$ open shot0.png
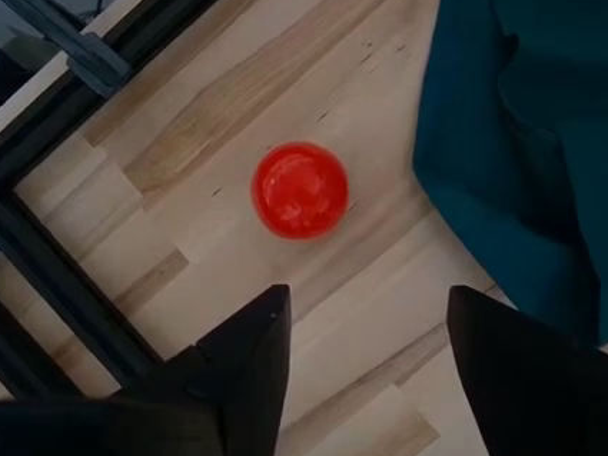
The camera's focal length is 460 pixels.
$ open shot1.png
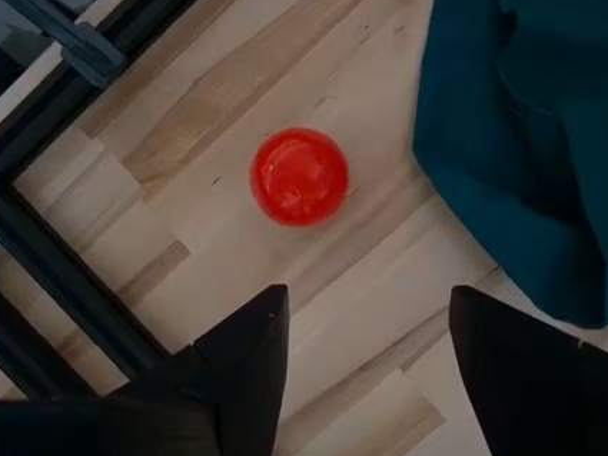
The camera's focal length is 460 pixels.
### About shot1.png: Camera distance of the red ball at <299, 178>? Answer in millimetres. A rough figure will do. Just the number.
245

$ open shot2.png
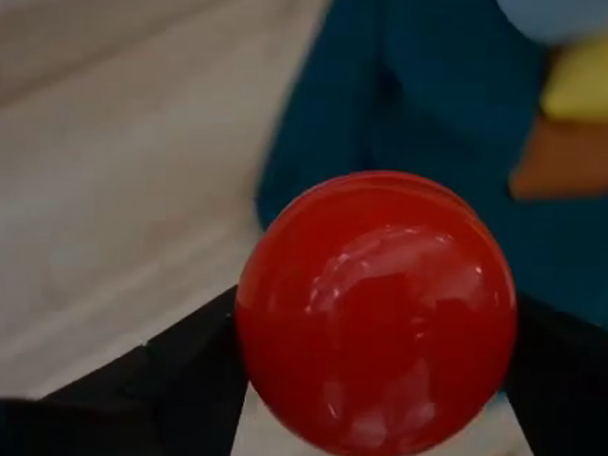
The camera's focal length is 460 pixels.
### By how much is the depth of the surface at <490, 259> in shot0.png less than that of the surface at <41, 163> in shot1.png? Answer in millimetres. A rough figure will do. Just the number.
59

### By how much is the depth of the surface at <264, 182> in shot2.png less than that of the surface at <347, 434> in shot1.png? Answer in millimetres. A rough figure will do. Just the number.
66

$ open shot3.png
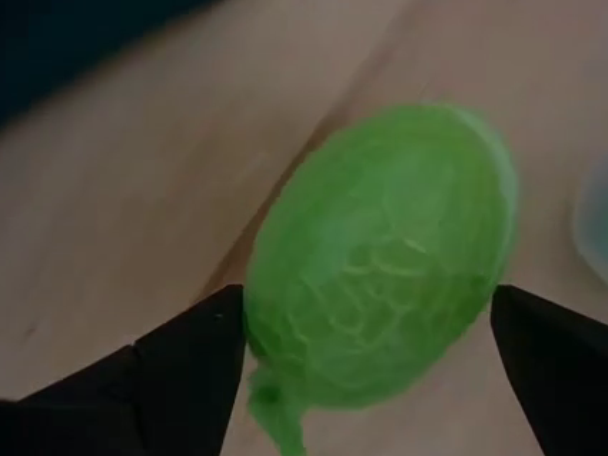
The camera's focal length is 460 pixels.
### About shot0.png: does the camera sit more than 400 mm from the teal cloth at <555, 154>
no

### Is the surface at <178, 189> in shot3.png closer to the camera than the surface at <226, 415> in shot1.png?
no

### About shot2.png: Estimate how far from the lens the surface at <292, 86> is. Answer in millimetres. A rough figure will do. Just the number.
231

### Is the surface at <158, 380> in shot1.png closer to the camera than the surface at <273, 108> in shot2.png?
yes

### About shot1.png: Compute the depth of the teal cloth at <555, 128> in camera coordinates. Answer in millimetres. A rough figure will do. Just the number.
244

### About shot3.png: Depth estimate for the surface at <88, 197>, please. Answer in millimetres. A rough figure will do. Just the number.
117

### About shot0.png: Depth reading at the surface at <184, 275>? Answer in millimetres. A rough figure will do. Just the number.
295

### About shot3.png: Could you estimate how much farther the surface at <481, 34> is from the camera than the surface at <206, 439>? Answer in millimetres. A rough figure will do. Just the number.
42

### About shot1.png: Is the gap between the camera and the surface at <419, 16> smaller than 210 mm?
no

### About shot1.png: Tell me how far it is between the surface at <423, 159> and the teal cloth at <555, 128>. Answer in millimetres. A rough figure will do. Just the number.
72

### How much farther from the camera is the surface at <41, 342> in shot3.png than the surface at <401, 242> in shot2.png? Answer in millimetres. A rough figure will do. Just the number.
46

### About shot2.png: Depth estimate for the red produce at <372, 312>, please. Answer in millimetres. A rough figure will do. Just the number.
75

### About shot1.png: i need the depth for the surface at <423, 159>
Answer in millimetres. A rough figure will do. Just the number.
264

